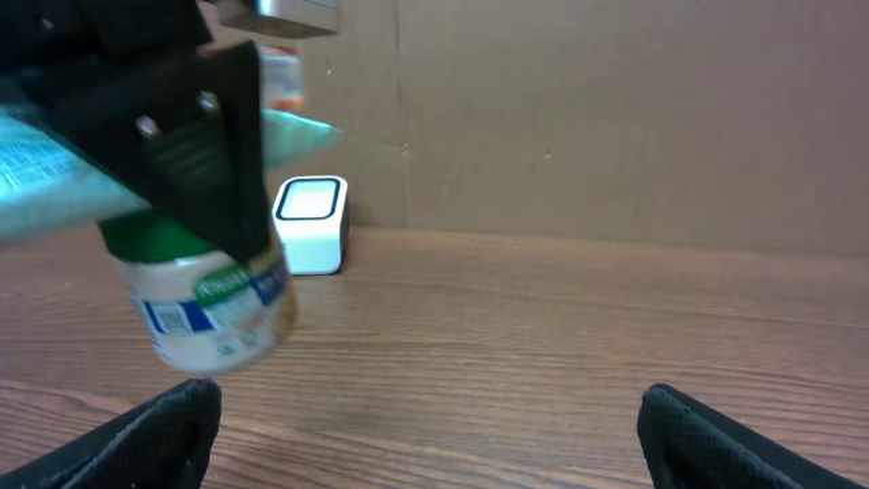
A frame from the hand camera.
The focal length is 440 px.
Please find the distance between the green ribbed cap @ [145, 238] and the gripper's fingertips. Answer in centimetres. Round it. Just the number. 13
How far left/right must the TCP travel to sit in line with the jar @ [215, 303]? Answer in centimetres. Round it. left: 9
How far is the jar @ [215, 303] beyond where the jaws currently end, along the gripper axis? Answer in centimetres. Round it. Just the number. 8
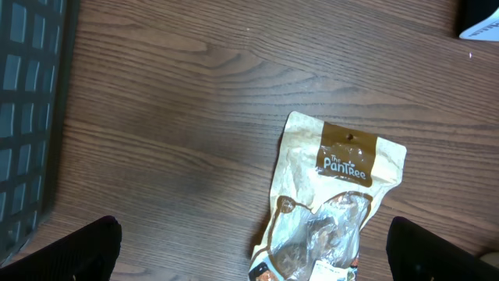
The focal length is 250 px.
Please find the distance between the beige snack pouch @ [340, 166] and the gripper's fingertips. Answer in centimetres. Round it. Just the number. 22
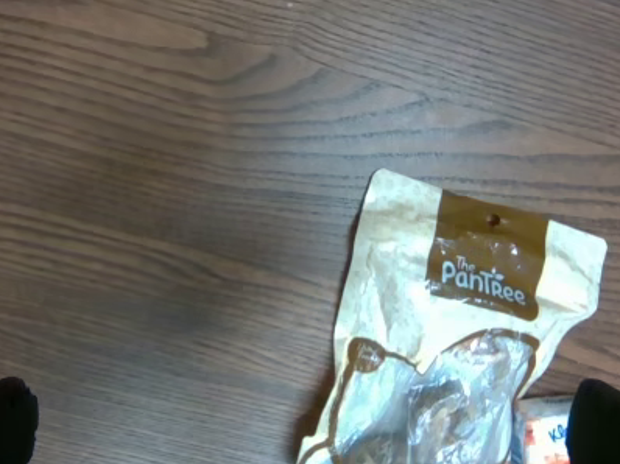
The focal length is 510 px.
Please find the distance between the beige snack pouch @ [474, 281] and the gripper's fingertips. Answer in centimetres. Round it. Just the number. 22
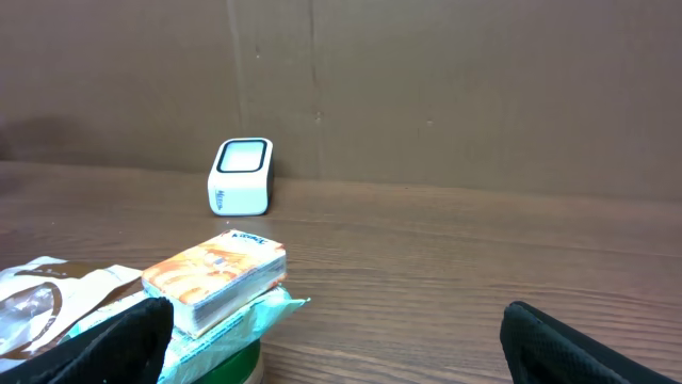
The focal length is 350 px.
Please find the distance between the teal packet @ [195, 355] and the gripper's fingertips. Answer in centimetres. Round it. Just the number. 13
